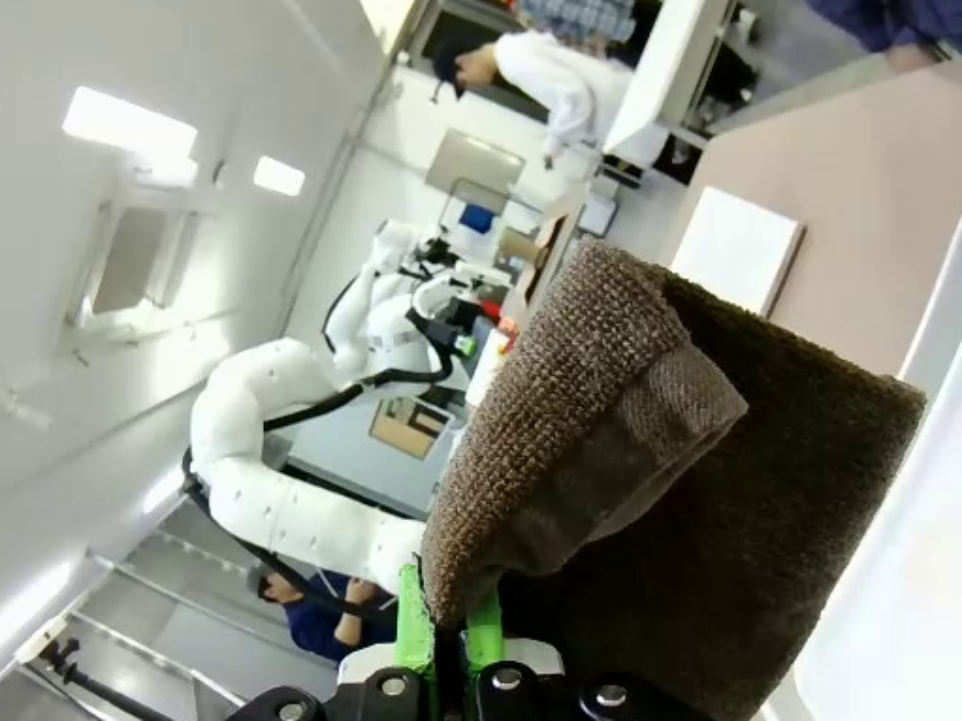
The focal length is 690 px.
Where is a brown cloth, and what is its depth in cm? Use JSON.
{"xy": [605, 401], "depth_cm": 11.4}
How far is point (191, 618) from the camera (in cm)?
386.9
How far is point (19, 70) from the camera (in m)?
1.717
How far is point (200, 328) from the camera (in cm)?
414.6
